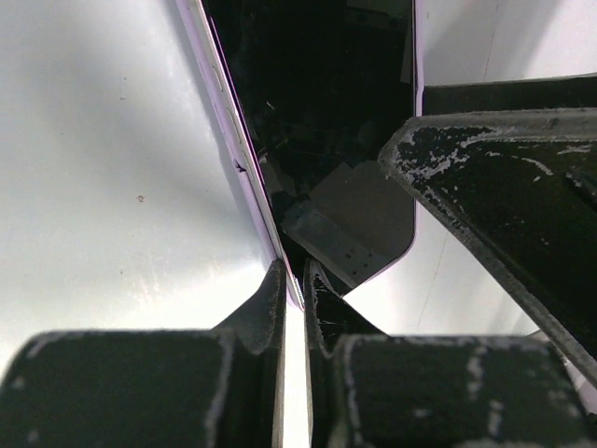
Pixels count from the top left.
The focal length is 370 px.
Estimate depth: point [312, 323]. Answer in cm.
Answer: Roughly 8.5 cm from the viewpoint.
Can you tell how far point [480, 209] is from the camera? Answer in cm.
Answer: The camera is 6.8 cm from point [480, 209].
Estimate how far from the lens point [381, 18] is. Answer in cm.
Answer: Somewhere near 11.2 cm.
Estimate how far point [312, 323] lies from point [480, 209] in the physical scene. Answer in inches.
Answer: 1.7 in or so.
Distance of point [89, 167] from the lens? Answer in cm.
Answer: Maybe 10.1 cm.
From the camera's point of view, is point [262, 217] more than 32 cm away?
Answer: No
